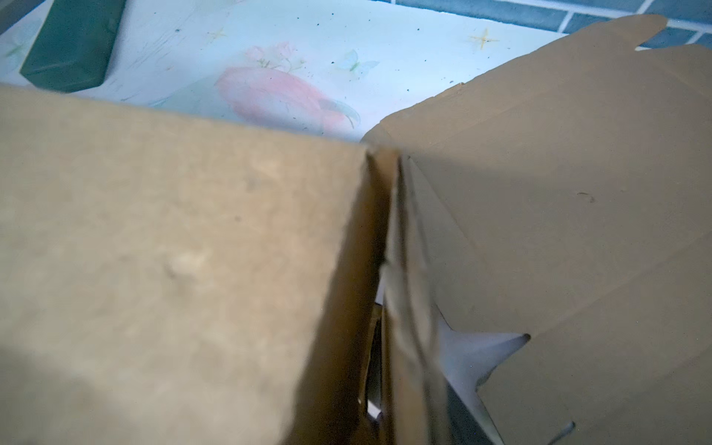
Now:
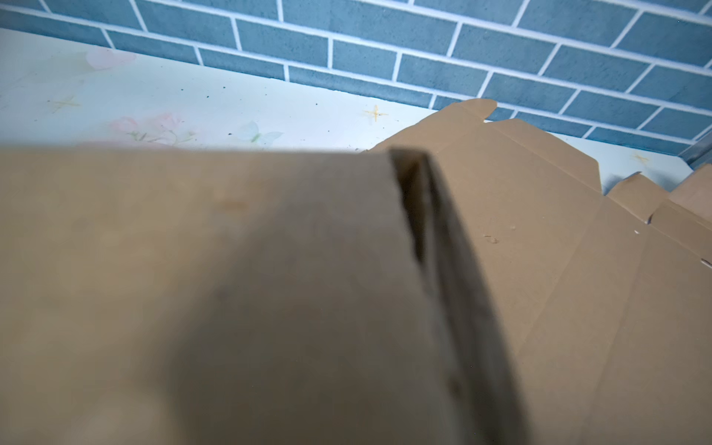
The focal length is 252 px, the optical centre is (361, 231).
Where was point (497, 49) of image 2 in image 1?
out of view
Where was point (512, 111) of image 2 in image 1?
[693, 33]
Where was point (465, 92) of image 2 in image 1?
[619, 6]
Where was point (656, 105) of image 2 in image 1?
out of view
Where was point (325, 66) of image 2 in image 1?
out of view
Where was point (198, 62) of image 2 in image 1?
out of view
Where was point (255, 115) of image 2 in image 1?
[356, 43]
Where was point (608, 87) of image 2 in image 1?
out of view
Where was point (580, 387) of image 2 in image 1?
[640, 364]
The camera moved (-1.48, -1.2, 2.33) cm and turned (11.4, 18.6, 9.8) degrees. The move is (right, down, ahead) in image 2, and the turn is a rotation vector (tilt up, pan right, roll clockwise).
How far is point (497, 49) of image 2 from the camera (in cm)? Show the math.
In image 1: out of view, so can't triangulate
Depth by eye: about 31.8 cm
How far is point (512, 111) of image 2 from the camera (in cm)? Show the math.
In image 1: (693, 33)
Lens distortion: small, but non-square pixels can throw off triangulation
Depth by eye: about 37.9 cm
